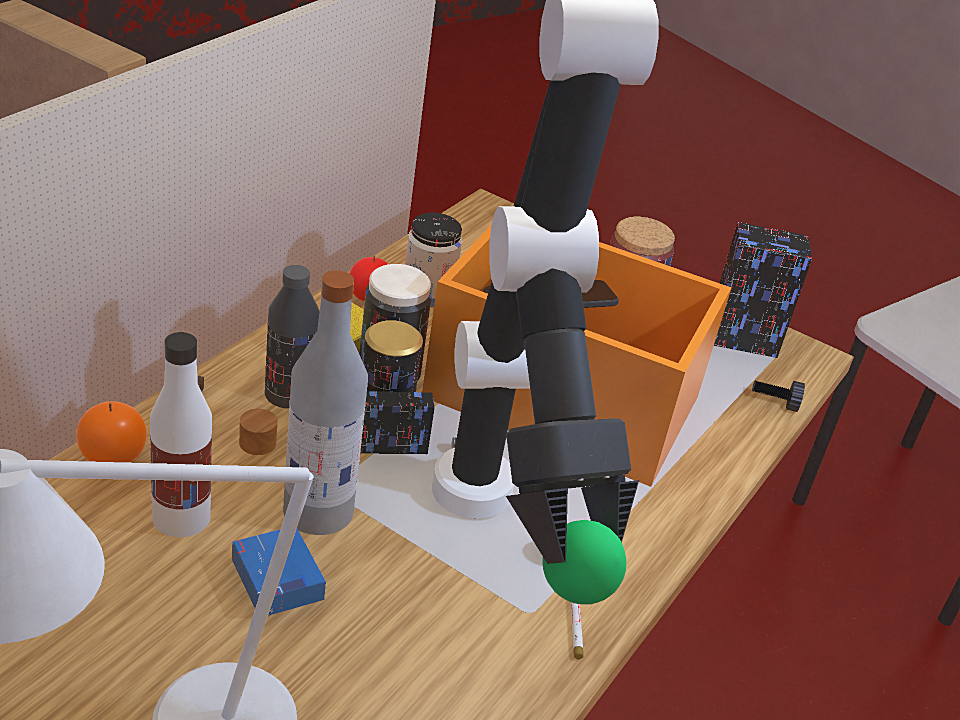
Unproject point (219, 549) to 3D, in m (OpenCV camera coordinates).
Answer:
(-0.269, 0.195, 1.308)

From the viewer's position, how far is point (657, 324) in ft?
5.21

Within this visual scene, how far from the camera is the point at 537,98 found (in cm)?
409.4

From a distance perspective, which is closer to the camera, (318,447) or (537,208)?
(537,208)

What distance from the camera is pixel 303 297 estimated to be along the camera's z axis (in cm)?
142.6

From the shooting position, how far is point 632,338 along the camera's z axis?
5.291 feet

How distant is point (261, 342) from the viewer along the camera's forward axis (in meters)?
1.60

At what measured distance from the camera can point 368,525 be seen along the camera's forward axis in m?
1.36

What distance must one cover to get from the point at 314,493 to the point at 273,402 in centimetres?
22.5

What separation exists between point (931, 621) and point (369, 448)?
147.3 cm

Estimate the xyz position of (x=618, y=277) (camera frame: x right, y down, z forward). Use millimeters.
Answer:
(172, -102, 1575)

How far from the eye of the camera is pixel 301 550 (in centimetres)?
128.4

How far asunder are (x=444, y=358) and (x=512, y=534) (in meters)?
0.24

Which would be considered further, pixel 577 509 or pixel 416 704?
pixel 577 509

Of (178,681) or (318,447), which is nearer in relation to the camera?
(178,681)

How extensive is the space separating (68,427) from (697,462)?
78.4 cm

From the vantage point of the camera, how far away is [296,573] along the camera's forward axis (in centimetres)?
125.9
